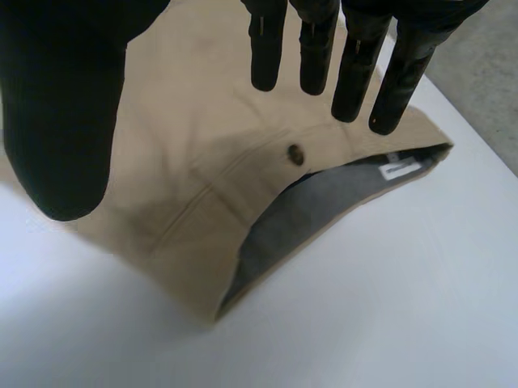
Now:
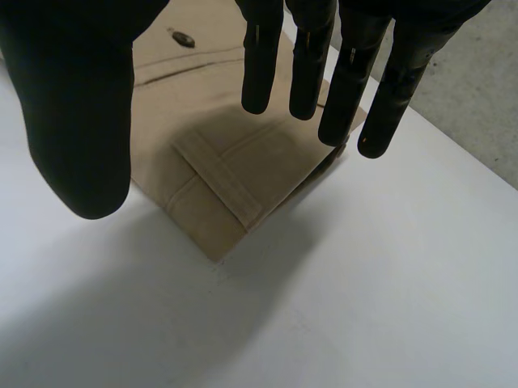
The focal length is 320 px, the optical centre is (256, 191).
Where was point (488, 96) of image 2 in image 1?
out of view
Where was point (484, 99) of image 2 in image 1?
out of view
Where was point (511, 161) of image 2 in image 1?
out of view
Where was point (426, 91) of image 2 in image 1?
[514, 137]
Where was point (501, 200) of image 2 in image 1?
out of view
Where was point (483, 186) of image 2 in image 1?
out of view
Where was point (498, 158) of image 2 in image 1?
out of view
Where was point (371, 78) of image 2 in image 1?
[456, 110]
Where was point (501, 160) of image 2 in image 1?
out of view
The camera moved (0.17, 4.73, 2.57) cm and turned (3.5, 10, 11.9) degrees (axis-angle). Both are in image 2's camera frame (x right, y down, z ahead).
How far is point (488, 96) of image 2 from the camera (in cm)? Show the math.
Match in image 1: out of view, so can't triangulate
Estimated depth ≈ 52.1 cm
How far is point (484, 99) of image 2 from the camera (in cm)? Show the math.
Match in image 1: out of view, so can't triangulate
Estimated depth ≈ 52.4 cm
